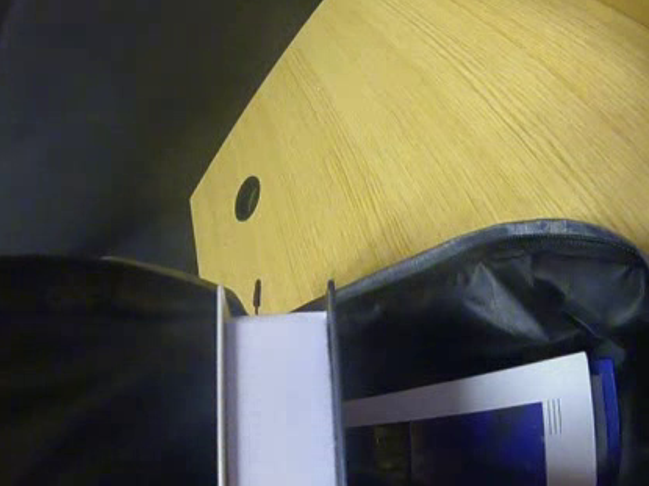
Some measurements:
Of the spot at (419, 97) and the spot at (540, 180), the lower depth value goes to the spot at (540, 180).
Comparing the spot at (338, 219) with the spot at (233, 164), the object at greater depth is the spot at (233, 164).
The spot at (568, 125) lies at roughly 257 millimeters from the camera.
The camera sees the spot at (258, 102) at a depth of 598 millimeters.
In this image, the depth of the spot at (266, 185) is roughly 537 millimeters.
